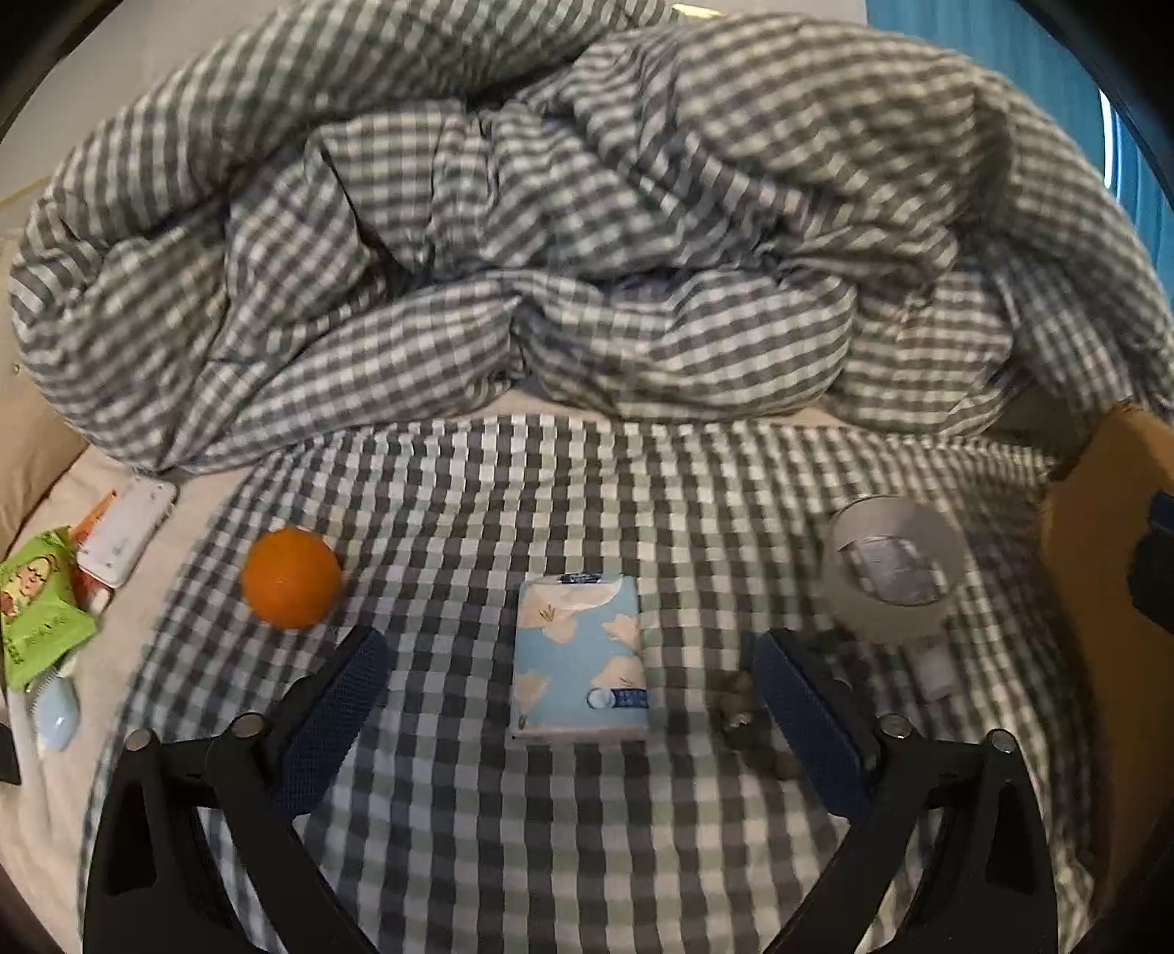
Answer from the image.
If the picture were reflected across its vertical centre line, is the pale blue tissue pack then to the right or left of the orange located at (291, 577)?
A) right
B) left
Answer: B)
If I put my fingers on the right side of the orange located at (291, 577), from the camera's view, are they between the orange located at (291, 577) and the pale blue tissue pack?
A) no
B) yes
Answer: B)
